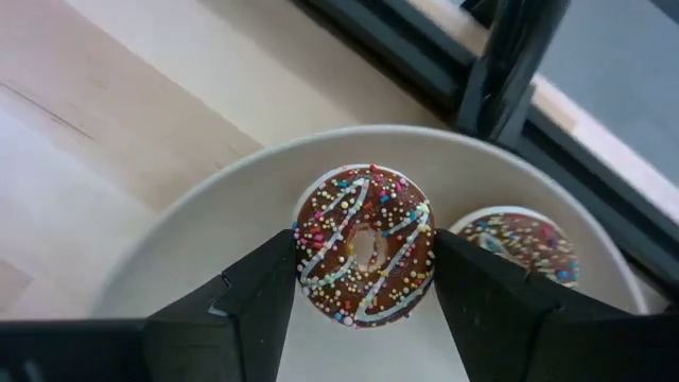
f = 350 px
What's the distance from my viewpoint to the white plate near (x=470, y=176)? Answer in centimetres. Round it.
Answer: 12
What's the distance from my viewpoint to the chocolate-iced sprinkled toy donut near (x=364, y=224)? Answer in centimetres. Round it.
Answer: 10
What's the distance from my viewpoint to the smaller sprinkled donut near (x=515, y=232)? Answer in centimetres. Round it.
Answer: 12
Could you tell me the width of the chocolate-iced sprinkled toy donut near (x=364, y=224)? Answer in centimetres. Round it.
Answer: 4
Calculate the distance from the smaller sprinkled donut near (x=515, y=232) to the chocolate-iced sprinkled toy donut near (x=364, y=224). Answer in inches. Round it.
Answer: 2
